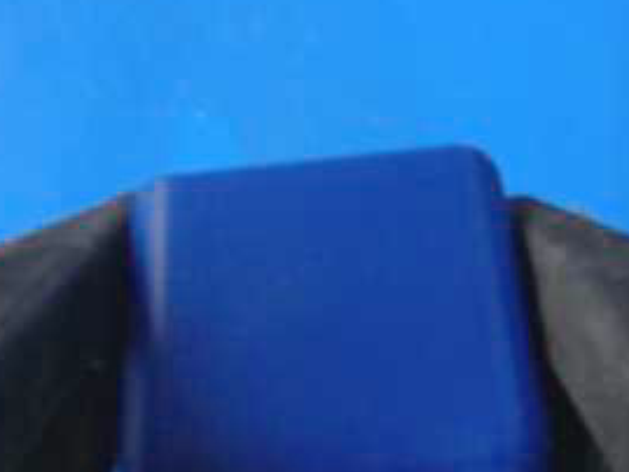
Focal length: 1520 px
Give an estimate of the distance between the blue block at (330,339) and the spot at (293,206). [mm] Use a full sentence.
Measured point to point, the blue block at (330,339) and the spot at (293,206) are 16 millimetres apart.
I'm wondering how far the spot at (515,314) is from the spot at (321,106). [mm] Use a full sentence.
The spot at (321,106) and the spot at (515,314) sit about 149 millimetres from each other.
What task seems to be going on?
Gripping or picking up an object
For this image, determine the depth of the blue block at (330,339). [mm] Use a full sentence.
The camera is separated from the blue block at (330,339) by 137 millimetres.
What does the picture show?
A blurry close-up shows a dark blue block-like object between two dark gripper fingers, against a bright blue background.
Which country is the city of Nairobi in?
Nairobi is in Kenya.
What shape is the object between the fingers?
Roughly rectangular, with rounded corners
